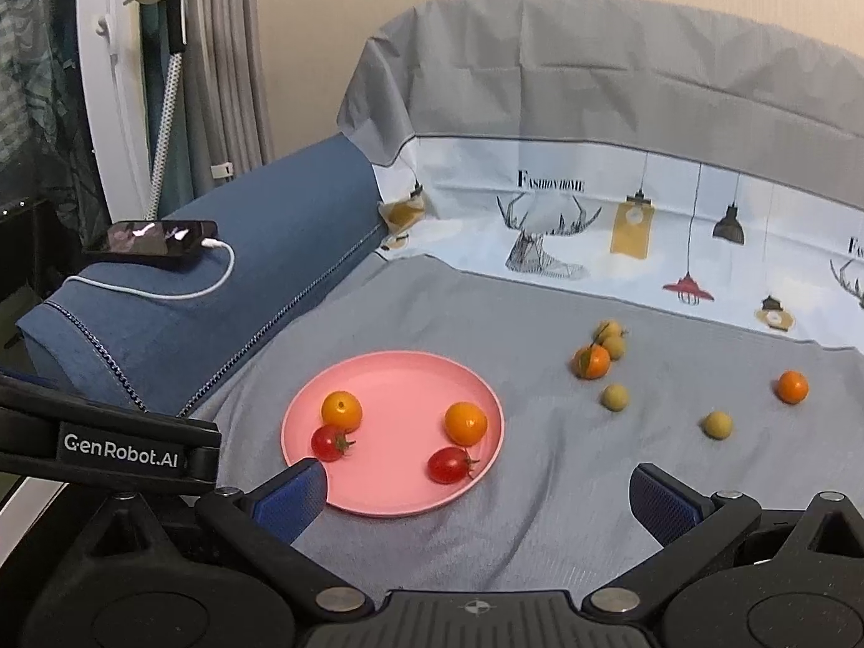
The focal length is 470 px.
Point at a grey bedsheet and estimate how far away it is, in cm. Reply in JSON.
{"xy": [551, 509], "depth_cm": 35.8}
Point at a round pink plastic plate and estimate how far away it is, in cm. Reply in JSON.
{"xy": [405, 391], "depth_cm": 46.2}
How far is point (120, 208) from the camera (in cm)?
89.0
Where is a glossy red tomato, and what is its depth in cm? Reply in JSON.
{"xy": [450, 464], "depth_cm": 37.2}
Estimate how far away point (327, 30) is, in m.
0.837
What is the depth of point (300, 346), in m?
0.505
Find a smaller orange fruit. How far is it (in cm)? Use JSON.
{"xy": [343, 411], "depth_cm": 40.1}
